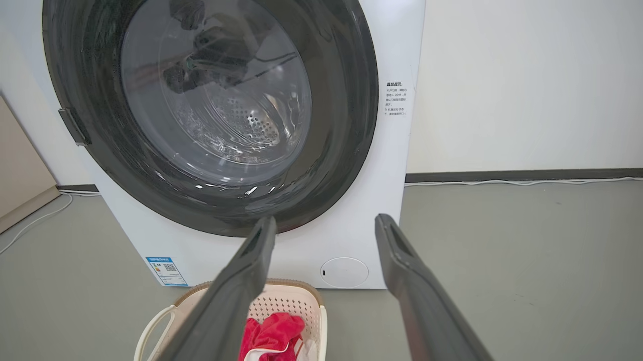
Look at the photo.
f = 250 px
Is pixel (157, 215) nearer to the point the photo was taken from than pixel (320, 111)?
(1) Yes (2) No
2
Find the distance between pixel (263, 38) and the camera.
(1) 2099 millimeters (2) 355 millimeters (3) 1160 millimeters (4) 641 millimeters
2
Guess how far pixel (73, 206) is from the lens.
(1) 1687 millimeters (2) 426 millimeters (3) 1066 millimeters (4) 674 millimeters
3
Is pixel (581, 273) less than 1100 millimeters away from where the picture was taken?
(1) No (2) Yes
2
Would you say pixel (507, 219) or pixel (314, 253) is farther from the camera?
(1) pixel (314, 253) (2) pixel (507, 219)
2
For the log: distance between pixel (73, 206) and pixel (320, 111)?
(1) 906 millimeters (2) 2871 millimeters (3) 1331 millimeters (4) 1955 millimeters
3
